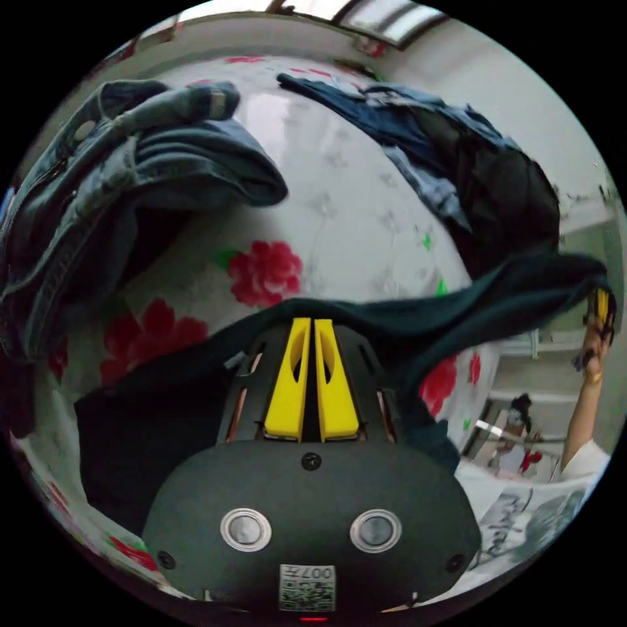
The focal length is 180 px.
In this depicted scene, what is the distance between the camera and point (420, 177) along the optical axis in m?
0.34

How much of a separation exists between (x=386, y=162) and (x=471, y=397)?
24.74 inches

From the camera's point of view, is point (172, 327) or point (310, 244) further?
point (310, 244)

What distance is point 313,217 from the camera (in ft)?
0.78

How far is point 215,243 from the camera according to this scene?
188mm

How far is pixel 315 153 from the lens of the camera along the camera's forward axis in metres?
0.26

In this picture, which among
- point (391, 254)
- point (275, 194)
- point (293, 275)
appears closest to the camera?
point (275, 194)

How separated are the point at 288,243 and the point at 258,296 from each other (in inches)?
3.10

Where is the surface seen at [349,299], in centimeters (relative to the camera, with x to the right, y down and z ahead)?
(4.3, -2.5, 23.8)

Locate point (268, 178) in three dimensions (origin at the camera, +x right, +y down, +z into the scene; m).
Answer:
(-0.045, -0.131, 0.139)

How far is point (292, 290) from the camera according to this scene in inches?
8.41

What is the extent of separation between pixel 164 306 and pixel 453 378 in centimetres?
50.1

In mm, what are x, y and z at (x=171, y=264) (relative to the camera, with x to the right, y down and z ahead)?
(-167, -63, 167)

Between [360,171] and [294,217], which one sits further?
[360,171]

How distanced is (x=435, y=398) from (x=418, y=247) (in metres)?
0.29

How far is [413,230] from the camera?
0.32 metres

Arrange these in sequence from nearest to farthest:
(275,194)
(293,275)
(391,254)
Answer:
(275,194) < (293,275) < (391,254)

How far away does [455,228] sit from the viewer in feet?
1.20

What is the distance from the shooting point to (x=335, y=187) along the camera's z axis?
261 mm

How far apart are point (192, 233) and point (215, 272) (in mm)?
62

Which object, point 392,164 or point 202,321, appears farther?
point 392,164

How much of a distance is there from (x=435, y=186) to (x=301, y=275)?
43.5 centimetres

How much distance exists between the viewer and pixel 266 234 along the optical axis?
21.1 centimetres
